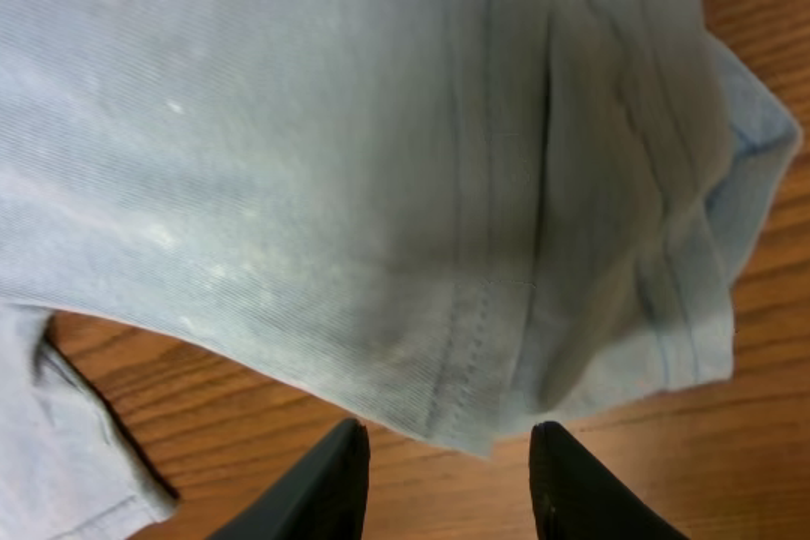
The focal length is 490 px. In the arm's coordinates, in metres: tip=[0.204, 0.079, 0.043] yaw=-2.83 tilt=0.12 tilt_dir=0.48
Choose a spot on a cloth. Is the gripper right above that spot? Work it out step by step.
Cloth: pixel (419, 197)
Going straight down, the gripper lands at: (466, 327)
Error right in the picture ≈ -0.014 m
Error up in the picture ≈ 0.034 m
Picture right, in the arm's axes = (cos(yaw), sin(yaw)) = (cos(-2.83), sin(-2.83)) = (-0.952, -0.307)
Picture up, in the arm's axes = (-sin(yaw), cos(yaw)) = (0.307, -0.952)
Move = error right * picture right + error up * picture up = -0.014 * (-0.952, -0.307) + 0.034 * (0.307, -0.952) = (0.024, -0.028) m
Goal = tip + move = (0.204, 0.079) + (0.024, -0.028) = (0.228, 0.051) m
Distance to move = sqrt(0.024^2 + (-0.028)^2) = 0.037 m
Lined up (within 0.02 m)? 0.037 >= 0.02, so no
